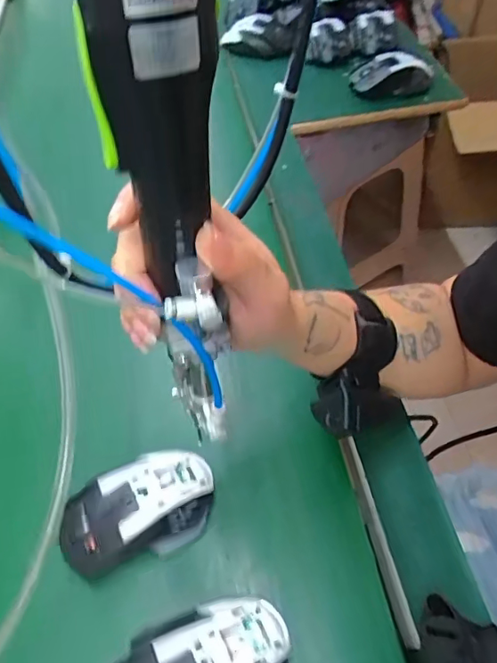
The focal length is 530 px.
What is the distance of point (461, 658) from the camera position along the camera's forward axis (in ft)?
0.977

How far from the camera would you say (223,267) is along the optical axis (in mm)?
239

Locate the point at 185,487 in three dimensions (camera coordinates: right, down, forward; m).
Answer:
(-0.047, 0.117, 0.399)

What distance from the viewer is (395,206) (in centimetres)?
160.1

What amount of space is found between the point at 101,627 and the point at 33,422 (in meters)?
0.282

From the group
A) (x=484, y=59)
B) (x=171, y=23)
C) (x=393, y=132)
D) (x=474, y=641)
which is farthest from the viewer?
(x=484, y=59)

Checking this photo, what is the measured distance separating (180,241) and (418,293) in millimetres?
242

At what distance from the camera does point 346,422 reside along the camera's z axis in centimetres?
35.8

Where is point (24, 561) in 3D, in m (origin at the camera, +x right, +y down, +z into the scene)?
(-0.240, 0.247, 0.570)

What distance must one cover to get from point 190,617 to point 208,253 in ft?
0.798

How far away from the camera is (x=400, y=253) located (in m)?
1.473

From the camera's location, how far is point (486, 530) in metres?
0.497

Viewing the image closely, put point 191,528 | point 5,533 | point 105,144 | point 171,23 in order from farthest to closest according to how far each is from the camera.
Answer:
point 5,533 > point 191,528 > point 105,144 > point 171,23

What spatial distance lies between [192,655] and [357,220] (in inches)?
55.25

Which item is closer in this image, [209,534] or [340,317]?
[340,317]

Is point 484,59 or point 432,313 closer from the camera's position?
point 432,313

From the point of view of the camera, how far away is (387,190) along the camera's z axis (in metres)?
1.534

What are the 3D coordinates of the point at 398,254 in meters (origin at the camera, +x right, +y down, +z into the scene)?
(0.415, -0.213, 1.470)

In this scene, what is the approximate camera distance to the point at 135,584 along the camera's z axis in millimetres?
385

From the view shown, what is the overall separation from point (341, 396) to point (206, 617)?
0.550 feet

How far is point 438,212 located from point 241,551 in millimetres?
1328

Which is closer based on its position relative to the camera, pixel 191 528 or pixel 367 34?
pixel 191 528

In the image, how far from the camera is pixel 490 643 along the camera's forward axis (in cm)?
32.3
